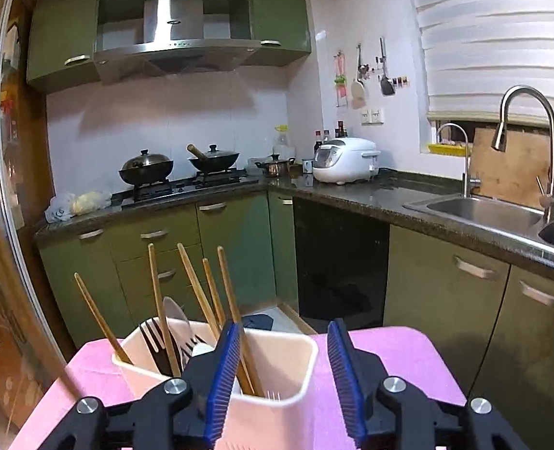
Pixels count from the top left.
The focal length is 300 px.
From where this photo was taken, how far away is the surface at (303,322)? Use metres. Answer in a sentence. The camera is 1.55 m from the surface at (303,322).
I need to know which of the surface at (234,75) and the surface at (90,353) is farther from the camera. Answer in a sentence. It would be the surface at (234,75).
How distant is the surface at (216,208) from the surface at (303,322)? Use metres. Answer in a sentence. That's roughly 0.77 m.
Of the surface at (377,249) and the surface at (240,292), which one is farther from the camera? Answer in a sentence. It would be the surface at (240,292).
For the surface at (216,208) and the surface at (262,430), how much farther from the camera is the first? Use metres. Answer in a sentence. The gap is 1.38 m.
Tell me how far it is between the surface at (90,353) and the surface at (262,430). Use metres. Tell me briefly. Around 0.42 m.
